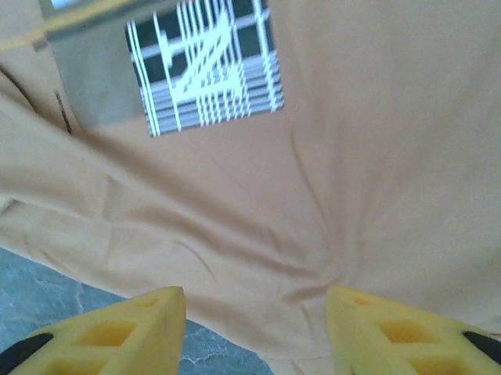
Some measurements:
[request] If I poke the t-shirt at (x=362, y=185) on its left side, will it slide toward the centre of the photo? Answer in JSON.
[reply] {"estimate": "no"}
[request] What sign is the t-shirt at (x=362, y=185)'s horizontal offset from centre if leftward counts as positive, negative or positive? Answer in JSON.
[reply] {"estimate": "negative"}
